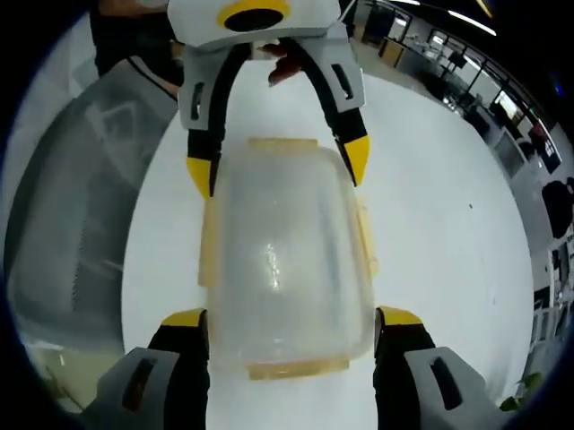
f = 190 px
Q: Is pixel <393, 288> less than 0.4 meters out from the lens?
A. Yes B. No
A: A
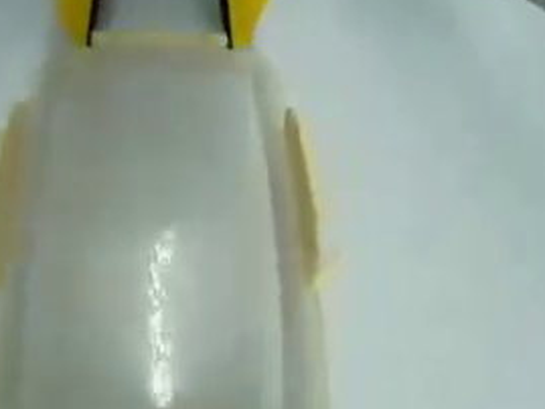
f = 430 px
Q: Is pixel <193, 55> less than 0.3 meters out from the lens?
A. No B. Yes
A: B
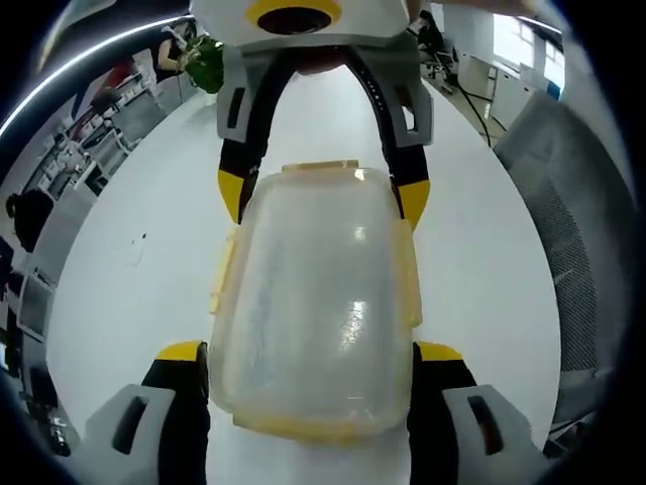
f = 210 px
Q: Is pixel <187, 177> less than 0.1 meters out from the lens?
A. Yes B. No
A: B
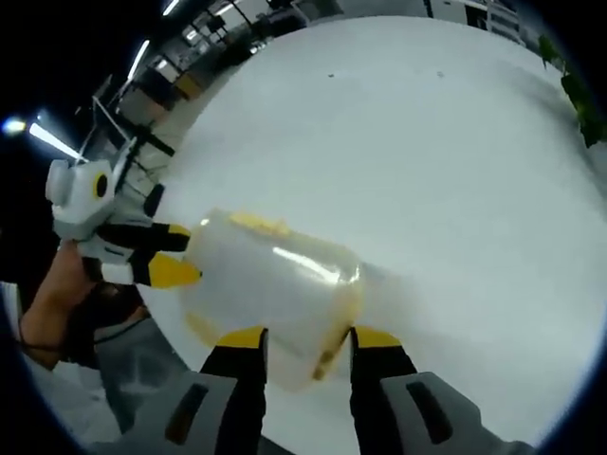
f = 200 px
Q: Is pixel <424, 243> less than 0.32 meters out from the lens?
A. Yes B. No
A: A
